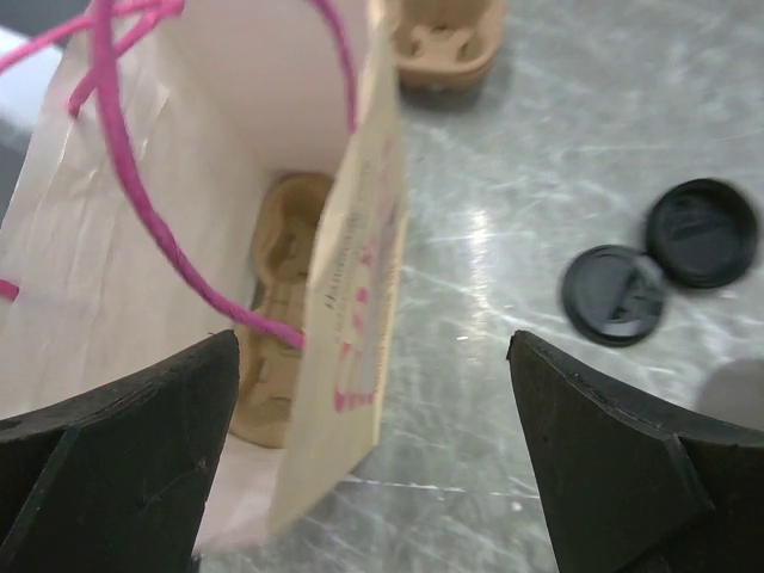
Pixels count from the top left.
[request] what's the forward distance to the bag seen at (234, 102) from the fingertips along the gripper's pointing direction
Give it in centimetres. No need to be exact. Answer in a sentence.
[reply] Counting only the direction the gripper points, the bag seen at (234, 102) is ahead of the jaw tips by 20 cm.
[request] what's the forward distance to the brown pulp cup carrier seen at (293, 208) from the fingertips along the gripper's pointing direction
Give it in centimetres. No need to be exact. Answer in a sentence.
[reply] Counting only the direction the gripper points, the brown pulp cup carrier seen at (293, 208) is ahead of the jaw tips by 22 cm.
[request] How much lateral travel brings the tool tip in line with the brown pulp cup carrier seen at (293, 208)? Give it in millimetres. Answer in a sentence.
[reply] I need to move sideways to line up with the brown pulp cup carrier seen at (293, 208), and the move is 79 mm to the left.
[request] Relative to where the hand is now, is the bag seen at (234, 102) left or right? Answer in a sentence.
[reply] Compared with the jaws, the bag seen at (234, 102) is off to the left.
